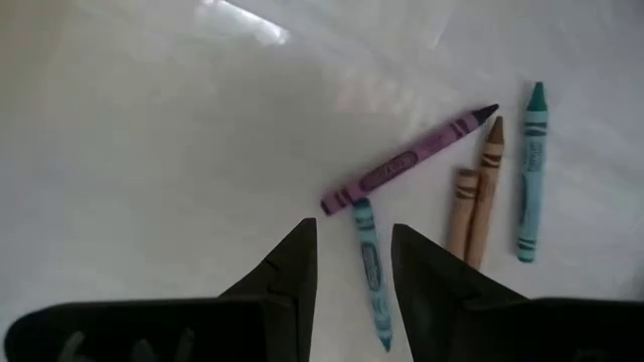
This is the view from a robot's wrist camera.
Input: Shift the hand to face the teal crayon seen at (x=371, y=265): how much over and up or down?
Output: right by 1.2 cm / down by 4.3 cm
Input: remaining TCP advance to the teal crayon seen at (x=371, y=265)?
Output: 4.5 cm
